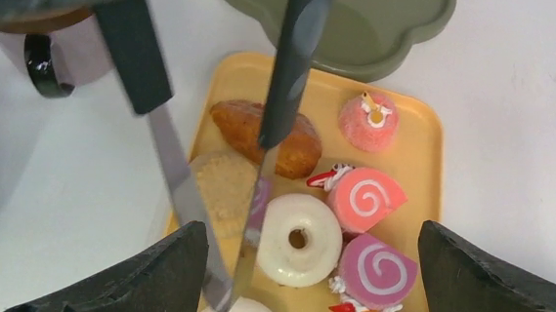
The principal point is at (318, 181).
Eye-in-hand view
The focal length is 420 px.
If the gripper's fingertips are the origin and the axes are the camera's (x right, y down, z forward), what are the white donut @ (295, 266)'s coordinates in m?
[-0.015, 0.044, 0.151]

